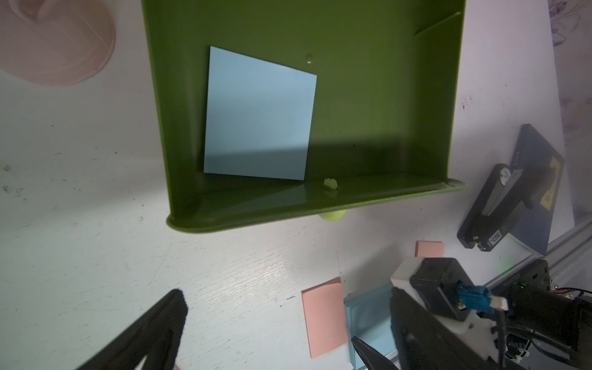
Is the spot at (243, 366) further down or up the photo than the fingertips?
In the photo, the spot at (243, 366) appears further down.
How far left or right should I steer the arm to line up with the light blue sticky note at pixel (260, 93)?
About 2.3 centimeters to the left.
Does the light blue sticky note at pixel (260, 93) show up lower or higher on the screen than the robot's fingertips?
The light blue sticky note at pixel (260, 93) is higher in the photo.
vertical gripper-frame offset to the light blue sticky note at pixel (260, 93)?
It's 7.5 centimeters up.
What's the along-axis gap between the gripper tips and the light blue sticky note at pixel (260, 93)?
9.4 centimeters or so.
